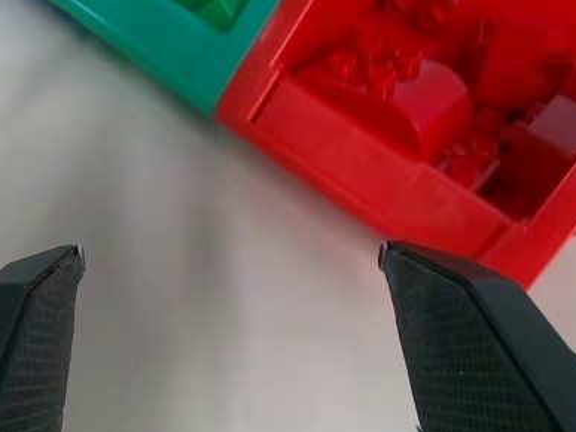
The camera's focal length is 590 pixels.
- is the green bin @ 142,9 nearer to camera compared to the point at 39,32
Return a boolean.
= True
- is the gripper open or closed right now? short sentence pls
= The gripper is open.
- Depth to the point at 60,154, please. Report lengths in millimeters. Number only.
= 228
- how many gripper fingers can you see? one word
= Two
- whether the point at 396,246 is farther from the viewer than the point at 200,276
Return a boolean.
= False
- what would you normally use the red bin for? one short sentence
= It's normally used for storing and sorting small parts.
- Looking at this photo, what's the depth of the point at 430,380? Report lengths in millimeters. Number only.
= 87
